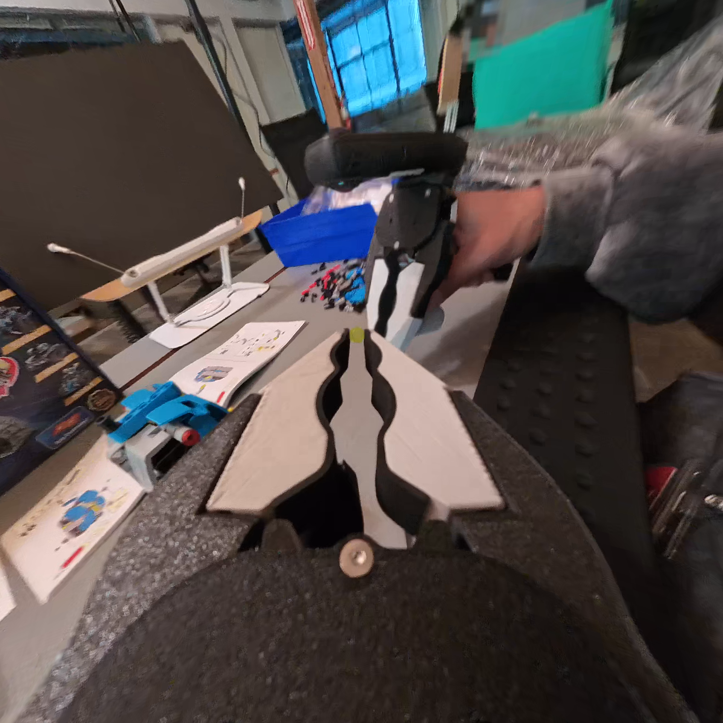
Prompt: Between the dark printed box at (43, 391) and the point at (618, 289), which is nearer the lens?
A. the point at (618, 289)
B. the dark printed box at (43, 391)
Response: A

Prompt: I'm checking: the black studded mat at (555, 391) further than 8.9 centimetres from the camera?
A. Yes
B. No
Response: A

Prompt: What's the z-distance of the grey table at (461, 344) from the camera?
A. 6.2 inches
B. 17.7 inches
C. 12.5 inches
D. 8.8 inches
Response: C

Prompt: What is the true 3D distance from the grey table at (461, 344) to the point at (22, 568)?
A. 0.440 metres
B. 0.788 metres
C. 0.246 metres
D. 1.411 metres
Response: A

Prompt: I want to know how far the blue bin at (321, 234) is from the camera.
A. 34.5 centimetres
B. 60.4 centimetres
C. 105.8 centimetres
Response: B

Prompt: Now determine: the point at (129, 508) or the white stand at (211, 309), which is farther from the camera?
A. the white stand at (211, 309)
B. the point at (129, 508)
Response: A

